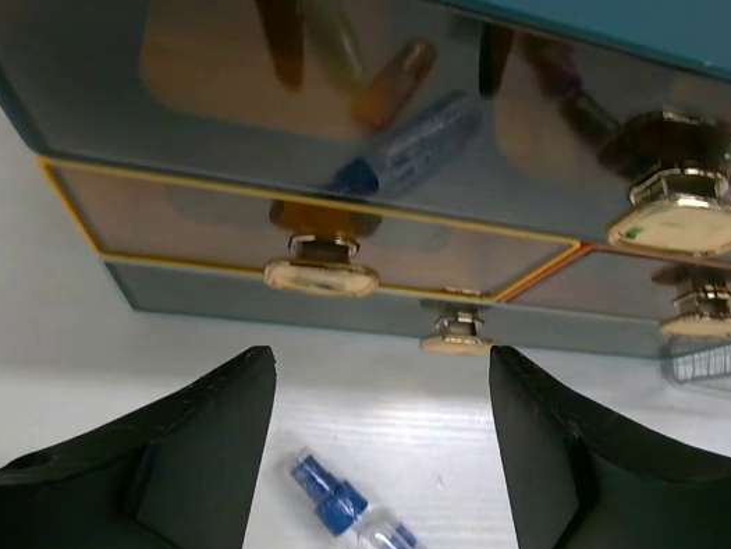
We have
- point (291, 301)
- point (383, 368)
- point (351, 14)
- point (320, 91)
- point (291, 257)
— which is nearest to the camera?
point (351, 14)

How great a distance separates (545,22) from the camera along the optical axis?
0.318 feet

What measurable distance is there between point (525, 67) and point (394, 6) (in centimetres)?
2.9

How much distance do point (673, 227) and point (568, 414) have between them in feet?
0.252

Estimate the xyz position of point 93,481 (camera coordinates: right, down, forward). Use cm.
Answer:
(-3.2, 2.5, 6.5)

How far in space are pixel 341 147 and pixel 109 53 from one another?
5.3 cm

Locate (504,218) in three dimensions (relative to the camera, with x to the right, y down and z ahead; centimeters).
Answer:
(4.3, -1.7, 16.7)

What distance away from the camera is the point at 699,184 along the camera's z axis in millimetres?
129

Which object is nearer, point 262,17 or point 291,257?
point 262,17

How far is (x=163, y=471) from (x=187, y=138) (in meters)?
0.084

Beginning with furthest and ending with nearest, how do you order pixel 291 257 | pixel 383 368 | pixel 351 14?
1. pixel 383 368
2. pixel 291 257
3. pixel 351 14

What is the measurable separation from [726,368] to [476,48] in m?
0.295

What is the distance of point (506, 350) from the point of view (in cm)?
13.4

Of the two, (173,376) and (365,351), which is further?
(365,351)

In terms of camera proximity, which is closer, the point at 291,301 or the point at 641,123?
the point at 641,123

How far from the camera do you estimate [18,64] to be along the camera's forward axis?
11.6 centimetres

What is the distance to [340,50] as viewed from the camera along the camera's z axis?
107mm

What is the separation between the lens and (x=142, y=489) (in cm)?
7.7

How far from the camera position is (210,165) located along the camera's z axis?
146 mm

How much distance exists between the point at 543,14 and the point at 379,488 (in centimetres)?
24.9

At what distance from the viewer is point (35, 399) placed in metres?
0.264

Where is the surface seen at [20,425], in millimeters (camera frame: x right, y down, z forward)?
(-161, 71, 259)

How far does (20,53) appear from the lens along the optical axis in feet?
0.372
